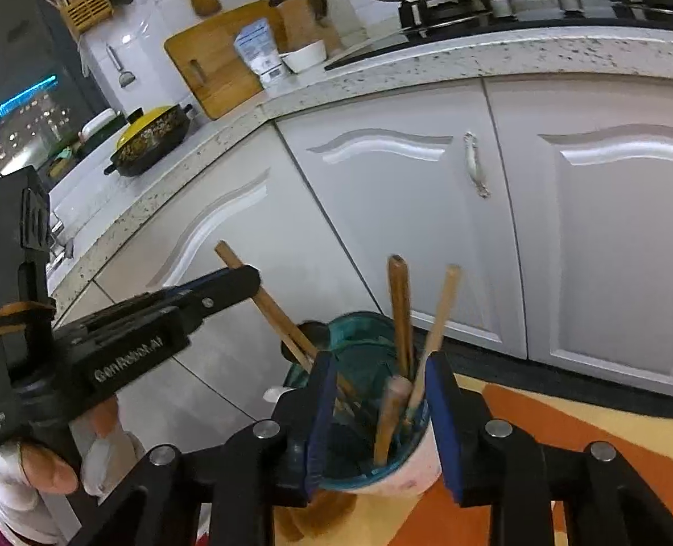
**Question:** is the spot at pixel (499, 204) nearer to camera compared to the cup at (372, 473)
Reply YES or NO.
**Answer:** NO.

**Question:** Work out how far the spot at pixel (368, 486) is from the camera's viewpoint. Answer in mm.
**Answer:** 188

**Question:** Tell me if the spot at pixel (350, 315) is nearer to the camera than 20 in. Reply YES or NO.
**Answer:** YES.

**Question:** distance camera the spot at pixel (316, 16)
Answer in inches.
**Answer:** 30

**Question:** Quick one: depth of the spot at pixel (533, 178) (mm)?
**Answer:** 411

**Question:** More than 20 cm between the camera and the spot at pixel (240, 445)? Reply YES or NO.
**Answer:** NO.

